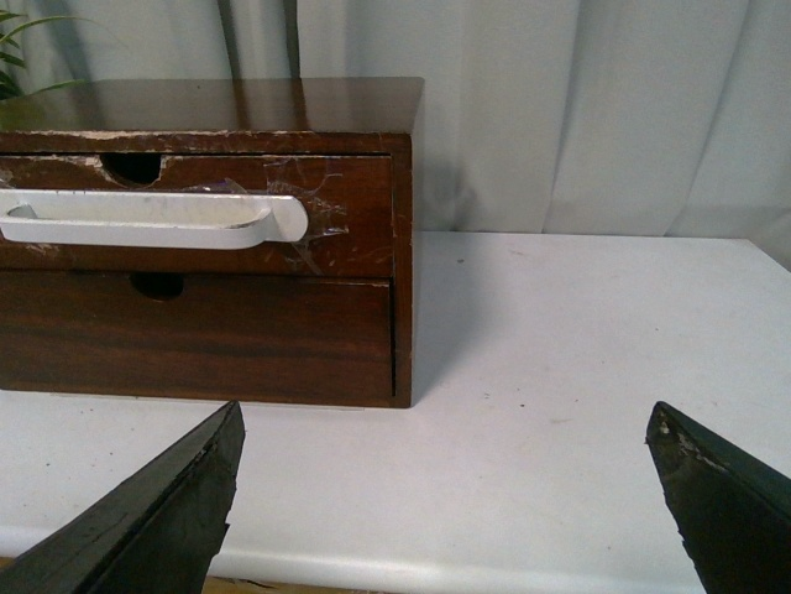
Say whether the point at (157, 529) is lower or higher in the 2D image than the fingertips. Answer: lower
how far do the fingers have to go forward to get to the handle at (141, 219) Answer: 0.216 m
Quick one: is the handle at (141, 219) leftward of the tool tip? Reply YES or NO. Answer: YES
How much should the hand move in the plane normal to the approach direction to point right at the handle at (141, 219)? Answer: 0.169 m left, then 0.039 m down
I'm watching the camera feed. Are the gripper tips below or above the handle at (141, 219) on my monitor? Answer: below
